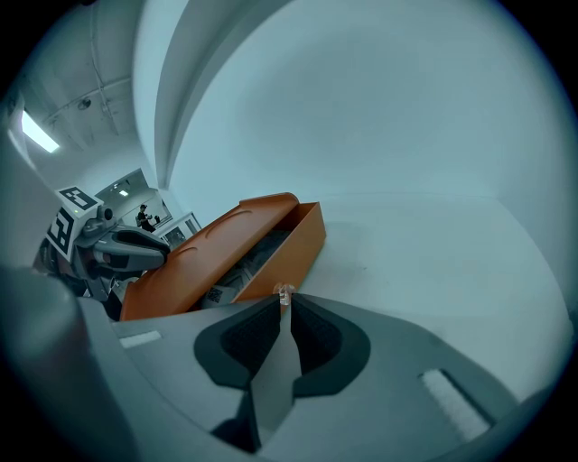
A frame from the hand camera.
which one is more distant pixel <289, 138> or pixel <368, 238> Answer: pixel <289, 138>
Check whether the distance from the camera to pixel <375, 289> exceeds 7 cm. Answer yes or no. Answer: yes
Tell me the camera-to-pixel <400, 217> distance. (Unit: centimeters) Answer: 19.1 cm
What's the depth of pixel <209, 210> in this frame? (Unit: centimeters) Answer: 111.4 cm
